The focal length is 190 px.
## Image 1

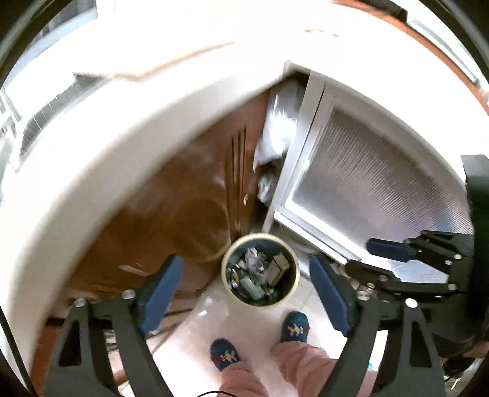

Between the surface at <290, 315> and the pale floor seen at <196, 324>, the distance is 38.8 centimetres.
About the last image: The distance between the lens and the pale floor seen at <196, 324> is 64.4 centimetres.
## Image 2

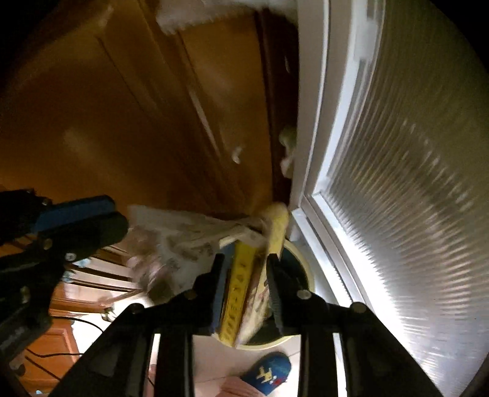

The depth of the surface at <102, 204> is 6.7 centimetres.
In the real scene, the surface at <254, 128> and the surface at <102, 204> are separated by 21.9 centimetres, point to point.
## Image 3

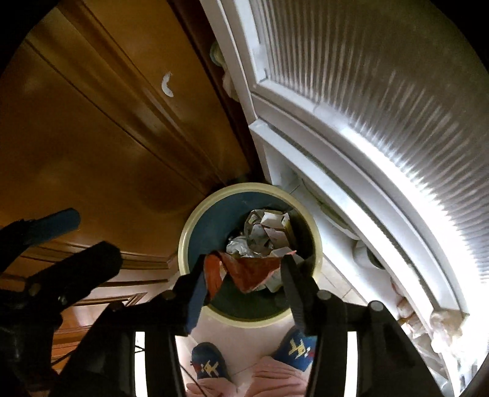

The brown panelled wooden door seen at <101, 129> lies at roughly 12.2 centimetres from the camera.
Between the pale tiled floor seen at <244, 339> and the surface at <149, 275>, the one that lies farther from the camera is the pale tiled floor seen at <244, 339>.
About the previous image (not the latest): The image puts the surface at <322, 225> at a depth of 27.1 centimetres.
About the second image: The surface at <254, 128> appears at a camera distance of 24.1 centimetres.
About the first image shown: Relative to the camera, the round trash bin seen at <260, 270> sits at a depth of 66.2 centimetres.
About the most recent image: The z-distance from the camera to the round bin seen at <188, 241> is 32.4 centimetres.
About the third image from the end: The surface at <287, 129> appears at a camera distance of 23.5 centimetres.
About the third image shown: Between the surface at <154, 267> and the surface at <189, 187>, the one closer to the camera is the surface at <189, 187>.
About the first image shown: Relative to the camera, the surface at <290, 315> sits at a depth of 66.6 centimetres.
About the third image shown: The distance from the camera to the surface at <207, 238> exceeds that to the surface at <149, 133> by 23.2 centimetres.
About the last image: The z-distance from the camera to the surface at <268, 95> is 11.3 centimetres.
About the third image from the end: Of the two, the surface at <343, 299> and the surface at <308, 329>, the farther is the surface at <308, 329>.
